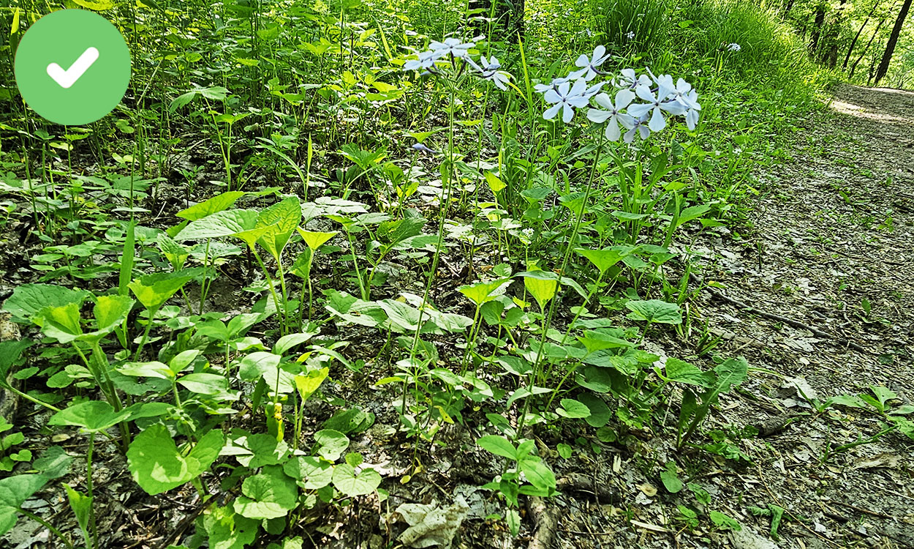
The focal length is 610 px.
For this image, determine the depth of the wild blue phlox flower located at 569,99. 11.8 inches
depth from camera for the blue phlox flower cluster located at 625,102 11.2 inches
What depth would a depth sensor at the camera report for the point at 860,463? 12.9 inches
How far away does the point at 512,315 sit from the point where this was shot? 12.8 inches
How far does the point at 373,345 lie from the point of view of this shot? 13.6 inches
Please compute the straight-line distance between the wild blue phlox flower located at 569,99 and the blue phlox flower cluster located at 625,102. 1.1 inches
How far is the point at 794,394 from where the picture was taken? 14.7 inches
